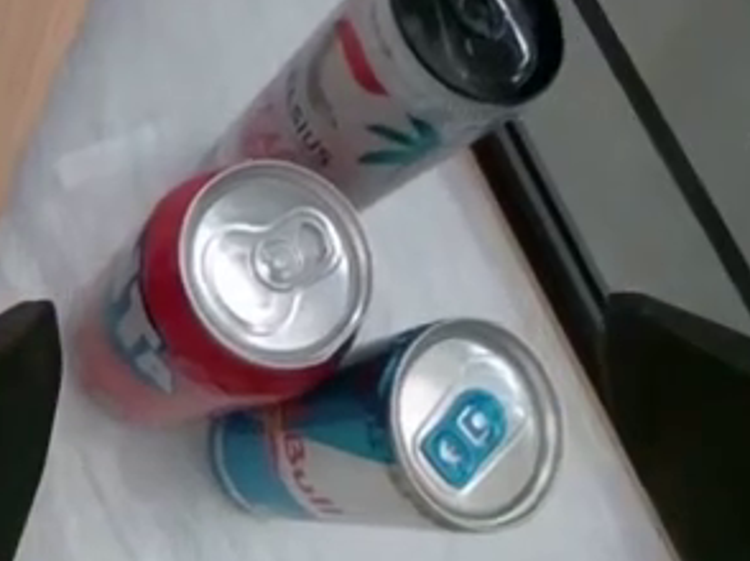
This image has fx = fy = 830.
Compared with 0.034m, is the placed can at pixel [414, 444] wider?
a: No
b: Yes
b: Yes
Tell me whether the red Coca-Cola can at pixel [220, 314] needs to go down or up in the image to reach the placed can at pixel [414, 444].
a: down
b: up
a: down
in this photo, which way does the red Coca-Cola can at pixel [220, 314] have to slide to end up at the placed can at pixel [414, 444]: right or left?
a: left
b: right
b: right
